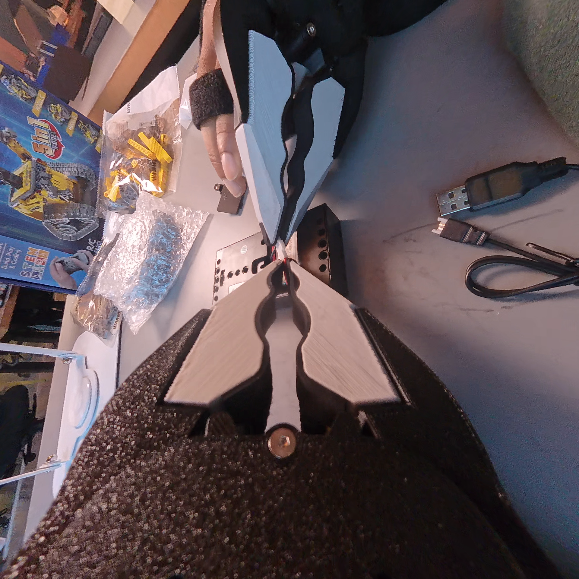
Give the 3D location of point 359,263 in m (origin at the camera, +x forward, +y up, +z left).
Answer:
(0.157, 0.017, -0.046)

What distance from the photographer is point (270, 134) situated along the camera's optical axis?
130 mm

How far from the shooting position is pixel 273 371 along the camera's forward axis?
0.176 m

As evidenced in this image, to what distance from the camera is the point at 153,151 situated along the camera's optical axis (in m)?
0.353

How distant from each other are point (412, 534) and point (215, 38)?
0.187m

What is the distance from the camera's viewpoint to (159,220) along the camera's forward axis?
270mm

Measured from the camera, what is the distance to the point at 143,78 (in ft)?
1.517

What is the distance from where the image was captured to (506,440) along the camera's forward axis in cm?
10.2

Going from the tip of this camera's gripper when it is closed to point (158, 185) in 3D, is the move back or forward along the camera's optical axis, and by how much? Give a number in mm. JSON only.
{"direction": "forward", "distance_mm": 196}

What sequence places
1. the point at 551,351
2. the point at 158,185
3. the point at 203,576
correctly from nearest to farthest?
the point at 203,576
the point at 551,351
the point at 158,185

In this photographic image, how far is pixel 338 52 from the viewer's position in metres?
0.139

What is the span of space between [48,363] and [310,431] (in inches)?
83.36

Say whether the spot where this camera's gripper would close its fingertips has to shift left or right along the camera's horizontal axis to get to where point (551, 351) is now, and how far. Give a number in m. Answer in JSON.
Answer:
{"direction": "right", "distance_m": 0.108}

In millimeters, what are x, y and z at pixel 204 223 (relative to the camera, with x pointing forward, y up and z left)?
(274, 74, 96)

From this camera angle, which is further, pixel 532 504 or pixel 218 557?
pixel 532 504

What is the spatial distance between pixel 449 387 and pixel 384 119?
0.175m

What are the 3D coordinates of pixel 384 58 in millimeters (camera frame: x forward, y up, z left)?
(182, 173, -71)

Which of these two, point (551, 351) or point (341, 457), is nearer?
point (341, 457)

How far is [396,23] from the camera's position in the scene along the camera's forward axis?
6.94 inches

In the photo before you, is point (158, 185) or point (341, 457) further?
point (158, 185)

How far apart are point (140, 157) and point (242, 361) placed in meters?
0.413

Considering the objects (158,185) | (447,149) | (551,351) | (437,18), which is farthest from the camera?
(158,185)

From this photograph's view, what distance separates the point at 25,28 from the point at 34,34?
0.218 feet

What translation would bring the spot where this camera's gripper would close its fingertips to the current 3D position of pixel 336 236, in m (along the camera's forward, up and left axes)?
(0.007, 0.020, -0.031)

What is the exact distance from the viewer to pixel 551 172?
0.349ft

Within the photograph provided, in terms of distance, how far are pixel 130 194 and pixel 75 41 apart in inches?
141.20

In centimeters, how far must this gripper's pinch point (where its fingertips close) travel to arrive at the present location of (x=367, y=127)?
12.1
